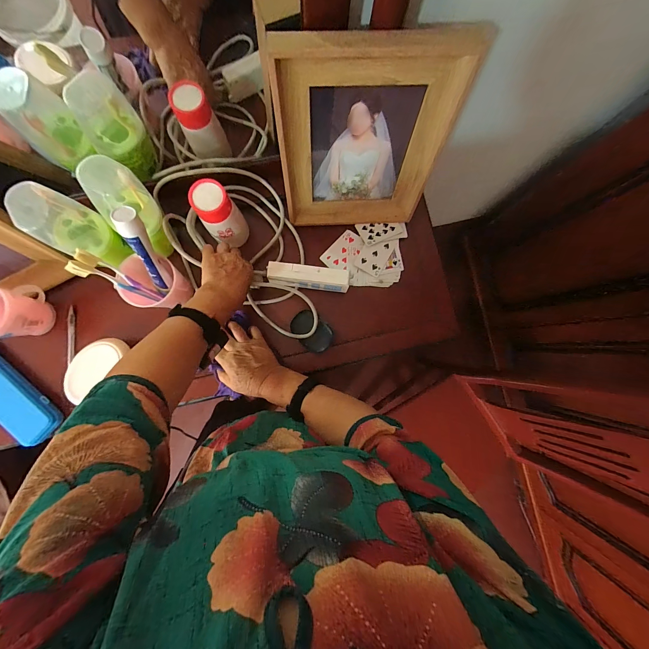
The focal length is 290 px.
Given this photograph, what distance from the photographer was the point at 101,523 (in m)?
0.211

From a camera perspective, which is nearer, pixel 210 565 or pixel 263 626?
pixel 263 626

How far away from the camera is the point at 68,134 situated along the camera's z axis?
0.481 meters

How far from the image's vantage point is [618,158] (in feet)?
2.218

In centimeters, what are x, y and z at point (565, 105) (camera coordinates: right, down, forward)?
(66.3, -60.2, 79.5)

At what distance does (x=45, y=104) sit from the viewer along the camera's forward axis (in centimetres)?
45.3

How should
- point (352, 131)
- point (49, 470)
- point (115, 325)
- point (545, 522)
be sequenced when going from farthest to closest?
1. point (545, 522)
2. point (115, 325)
3. point (352, 131)
4. point (49, 470)

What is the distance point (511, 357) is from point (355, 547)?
117.2 cm

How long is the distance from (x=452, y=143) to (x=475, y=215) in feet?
0.954

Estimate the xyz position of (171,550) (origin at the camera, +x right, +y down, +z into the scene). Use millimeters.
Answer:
(-112, 166, 212)

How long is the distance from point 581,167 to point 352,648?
3.609ft

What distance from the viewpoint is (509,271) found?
1.075 metres

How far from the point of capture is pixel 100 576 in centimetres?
19.1

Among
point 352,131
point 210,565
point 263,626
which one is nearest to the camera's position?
point 263,626

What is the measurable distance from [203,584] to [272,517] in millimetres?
59

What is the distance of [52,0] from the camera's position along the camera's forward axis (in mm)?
1065

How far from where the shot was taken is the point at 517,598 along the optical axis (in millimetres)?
195

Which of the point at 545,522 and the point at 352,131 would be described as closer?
the point at 352,131

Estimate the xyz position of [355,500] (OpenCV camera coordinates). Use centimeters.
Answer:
(2.7, 15.4, 25.2)

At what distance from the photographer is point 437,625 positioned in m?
0.176

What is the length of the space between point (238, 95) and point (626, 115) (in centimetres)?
87.9

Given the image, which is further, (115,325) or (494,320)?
(494,320)

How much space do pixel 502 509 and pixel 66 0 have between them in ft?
8.940
